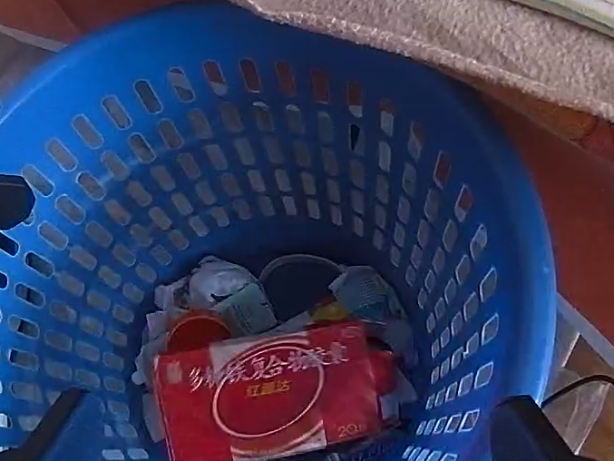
| the red carton at <276, 395> width | 7.4 centimetres |
| the red carton at <276, 395> depth estimate | 32.5 centimetres |
